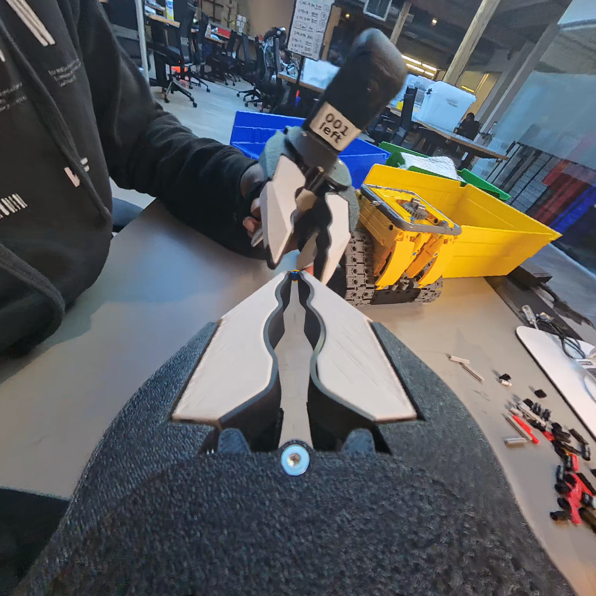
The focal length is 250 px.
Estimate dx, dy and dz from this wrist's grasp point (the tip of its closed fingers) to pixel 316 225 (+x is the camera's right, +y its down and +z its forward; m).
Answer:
(0.016, -0.048, 0.065)

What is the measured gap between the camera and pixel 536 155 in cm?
408.0

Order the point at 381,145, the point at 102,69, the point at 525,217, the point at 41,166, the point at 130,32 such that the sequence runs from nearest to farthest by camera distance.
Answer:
the point at 41,166 → the point at 102,69 → the point at 525,217 → the point at 381,145 → the point at 130,32

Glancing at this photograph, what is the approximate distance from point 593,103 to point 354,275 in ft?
18.779

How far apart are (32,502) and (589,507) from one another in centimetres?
37.7

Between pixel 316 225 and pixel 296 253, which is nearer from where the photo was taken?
pixel 316 225

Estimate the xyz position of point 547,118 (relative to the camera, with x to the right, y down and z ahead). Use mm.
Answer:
(3944, -2835, 3954)

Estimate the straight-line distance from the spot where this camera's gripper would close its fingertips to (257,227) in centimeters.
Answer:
8.5

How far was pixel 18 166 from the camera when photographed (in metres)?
0.166

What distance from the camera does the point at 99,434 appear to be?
0.153 metres

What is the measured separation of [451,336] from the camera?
1.047 feet

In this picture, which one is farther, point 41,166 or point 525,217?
point 525,217

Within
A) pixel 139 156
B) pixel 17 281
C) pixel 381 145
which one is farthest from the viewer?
pixel 381 145

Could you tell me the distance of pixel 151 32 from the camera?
10.406ft

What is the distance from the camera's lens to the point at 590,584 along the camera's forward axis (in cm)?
16.6

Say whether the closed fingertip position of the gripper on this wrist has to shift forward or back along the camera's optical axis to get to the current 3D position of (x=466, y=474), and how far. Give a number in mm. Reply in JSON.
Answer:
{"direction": "back", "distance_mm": 100}

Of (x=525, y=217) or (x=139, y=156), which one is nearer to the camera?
(x=139, y=156)

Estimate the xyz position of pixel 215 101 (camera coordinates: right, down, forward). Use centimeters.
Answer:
(-133.0, -316.9, 403.6)

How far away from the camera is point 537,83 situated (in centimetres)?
417.3

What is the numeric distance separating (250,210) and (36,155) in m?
0.172

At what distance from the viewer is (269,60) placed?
340.9cm

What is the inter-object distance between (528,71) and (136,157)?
6898 mm

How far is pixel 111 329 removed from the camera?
0.667 feet

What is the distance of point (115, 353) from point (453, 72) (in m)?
6.219

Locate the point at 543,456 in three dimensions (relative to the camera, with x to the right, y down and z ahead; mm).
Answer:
(224, 144, 228)

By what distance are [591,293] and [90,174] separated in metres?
4.024

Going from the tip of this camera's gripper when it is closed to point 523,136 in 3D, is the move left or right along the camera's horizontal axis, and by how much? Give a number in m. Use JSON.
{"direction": "right", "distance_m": 3.856}
